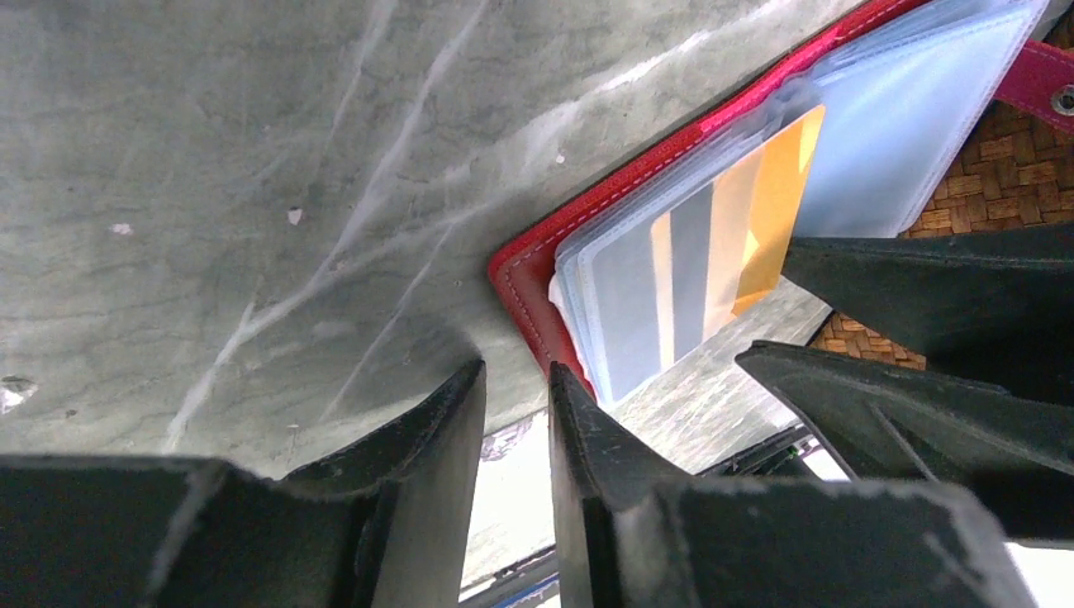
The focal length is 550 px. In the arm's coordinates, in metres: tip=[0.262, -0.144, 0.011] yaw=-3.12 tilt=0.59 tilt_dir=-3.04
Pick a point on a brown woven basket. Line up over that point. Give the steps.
Brown woven basket: at (1004, 190)
Where the gripper would land: (501, 356)
Gap right in the image ≈ 0.231 m
Gap up in the image ≈ -0.015 m, ignoring height (the point only appears above the landing spot because of the viewpoint)
Image right, in the arm's axes = (cos(yaw), sin(yaw)) = (cos(-3.12), sin(-3.12)) = (-1.000, -0.022)
Image up, in the arm's axes = (-sin(yaw), cos(yaw)) = (0.022, -1.000)
Move = gap right × image right + gap up × image up = 0.231 × (-1.000, -0.022) + (-0.015) × (0.022, -1.000) = (-0.231, 0.010) m
Target = tip + move = (0.262, -0.144) + (-0.231, 0.010) = (0.031, -0.134) m
Length of the move = √((-0.231)² + 0.010²) = 0.231 m
Lined up to begin with (within 0.02 m)? 0.231 ≥ 0.02, so no
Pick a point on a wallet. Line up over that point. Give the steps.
Wallet: at (901, 70)
Where the gripper would land: (501, 356)
Gap right in the image ≈ 0.111 m
Gap up in the image ≈ 0.061 m
Image right, in the arm's axes = (cos(yaw), sin(yaw)) = (cos(-3.12), sin(-3.12)) = (-1.000, -0.022)
Image up, in the arm's axes = (-sin(yaw), cos(yaw)) = (0.022, -1.000)
Move = gap right × image right + gap up × image up = 0.111 × (-1.000, -0.022) + 0.061 × (0.022, -1.000) = (-0.110, -0.063) m
Target = tip + move = (0.262, -0.144) + (-0.110, -0.063) = (0.152, -0.207) m
Length of the move = √((-0.110)² + (-0.063)²) = 0.127 m
Lined up to begin with (within 0.02 m)? 0.127 ≥ 0.02, so no
